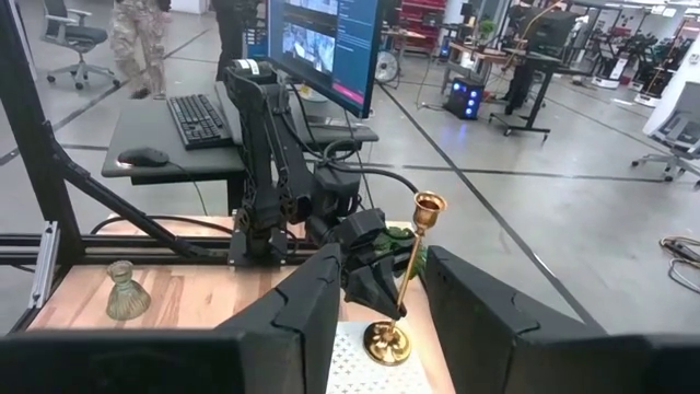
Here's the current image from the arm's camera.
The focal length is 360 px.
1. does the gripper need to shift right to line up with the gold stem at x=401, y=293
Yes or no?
yes
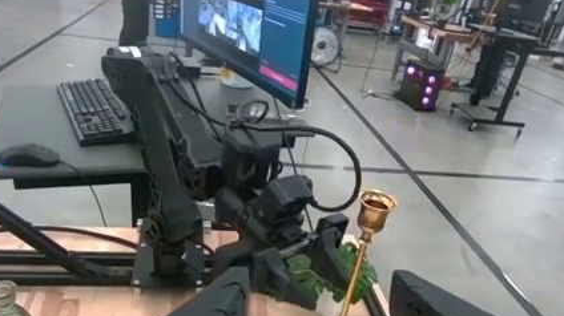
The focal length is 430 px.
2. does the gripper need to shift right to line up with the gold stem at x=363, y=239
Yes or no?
yes
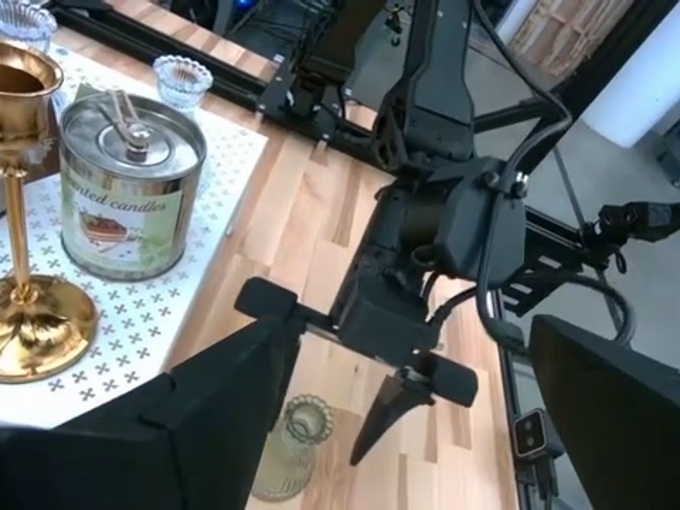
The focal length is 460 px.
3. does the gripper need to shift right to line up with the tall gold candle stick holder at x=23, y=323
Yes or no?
no
